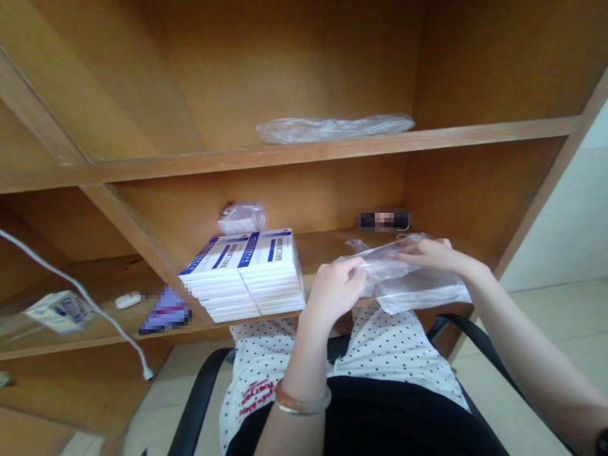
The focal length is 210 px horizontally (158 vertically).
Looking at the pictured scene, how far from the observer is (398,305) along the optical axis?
1.153ft

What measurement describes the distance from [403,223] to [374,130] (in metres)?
0.43

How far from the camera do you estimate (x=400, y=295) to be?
0.36m

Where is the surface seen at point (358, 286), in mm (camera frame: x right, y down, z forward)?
(69, 98, 251)

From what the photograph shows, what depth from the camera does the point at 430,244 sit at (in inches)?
12.76

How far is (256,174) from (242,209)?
137mm

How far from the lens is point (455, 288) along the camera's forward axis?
35.6 cm

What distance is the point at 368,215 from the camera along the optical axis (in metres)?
0.66

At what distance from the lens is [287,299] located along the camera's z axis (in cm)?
34.4

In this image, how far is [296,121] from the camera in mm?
291

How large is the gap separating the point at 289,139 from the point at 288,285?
0.956 feet

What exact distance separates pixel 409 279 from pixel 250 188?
0.49 m

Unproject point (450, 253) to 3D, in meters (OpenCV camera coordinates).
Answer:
(0.219, 0.052, 0.294)

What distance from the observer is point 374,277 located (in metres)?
0.29

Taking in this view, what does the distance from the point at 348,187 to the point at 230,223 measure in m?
0.35

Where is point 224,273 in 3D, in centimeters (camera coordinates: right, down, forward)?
(-11.2, 8.6, 30.0)

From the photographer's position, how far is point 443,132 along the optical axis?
0.21m

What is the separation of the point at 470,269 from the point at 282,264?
0.855 ft
